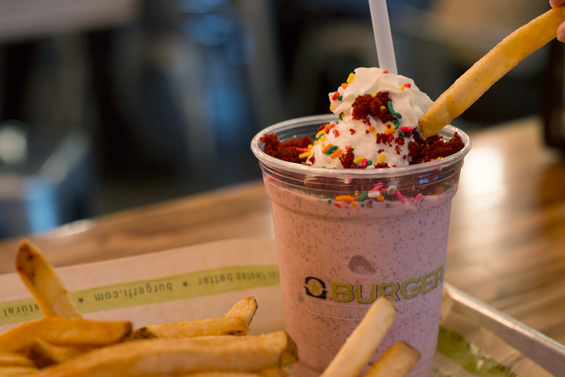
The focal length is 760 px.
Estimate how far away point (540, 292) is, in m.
0.419
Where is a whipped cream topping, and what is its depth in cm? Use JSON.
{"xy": [372, 125], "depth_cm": 34.7}
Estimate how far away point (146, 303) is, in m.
0.411
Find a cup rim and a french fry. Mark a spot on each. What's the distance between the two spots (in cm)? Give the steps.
Cup rim: at (351, 172), depth ≈ 31.8 cm
French fry: at (194, 329), depth ≈ 32.0 cm
Gap in the image plane ≈ 9.4 cm
Depth gap = 32.0 − 31.8 = 0.2 cm
Straight-line distance = √(gap in the image plane² + depth gap²) = √(9.4² + 0.2²) = 9.4 cm
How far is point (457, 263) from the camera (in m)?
0.461
